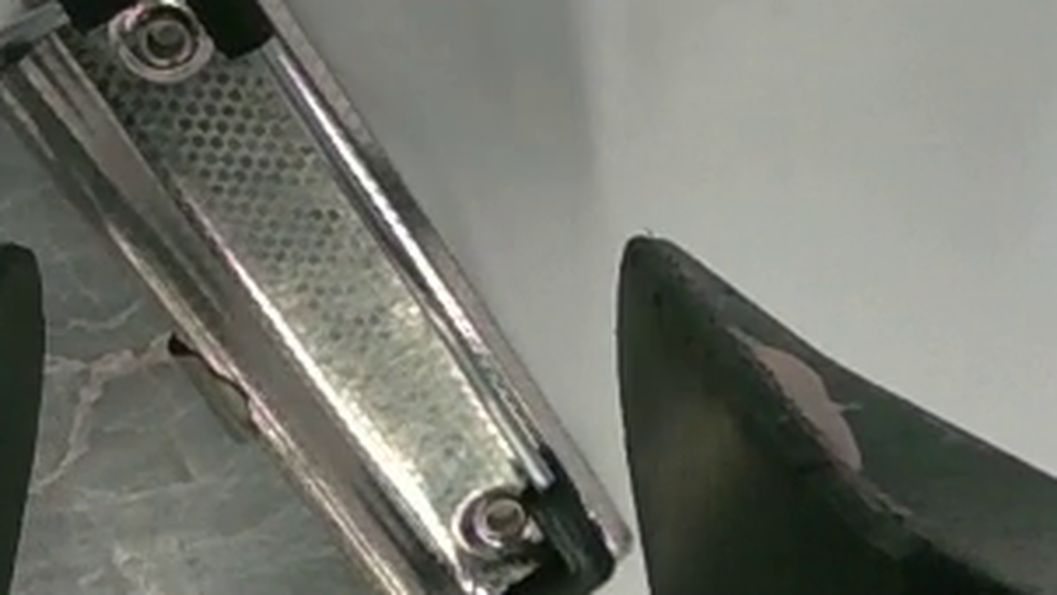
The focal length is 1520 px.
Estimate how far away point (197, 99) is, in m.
0.154
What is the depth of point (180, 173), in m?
0.157
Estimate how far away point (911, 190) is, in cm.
16.6
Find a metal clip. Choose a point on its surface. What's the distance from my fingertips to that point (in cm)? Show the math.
Where the fingertips would meet: at (322, 281), depth ≈ 14.9 cm
Metal clip: at (159, 78), depth ≈ 15.2 cm
Ahead = object depth − fingertip depth = 15.2 − 14.9 = 0.3 cm
Right of the fingertips ≈ -1.6 cm
Down from the fingertips ≈ -2.0 cm
Total distance = √(ahead² + right² + down²) = √(0.3² + (-1.6)² + (-2.0)²) = 2.6 cm
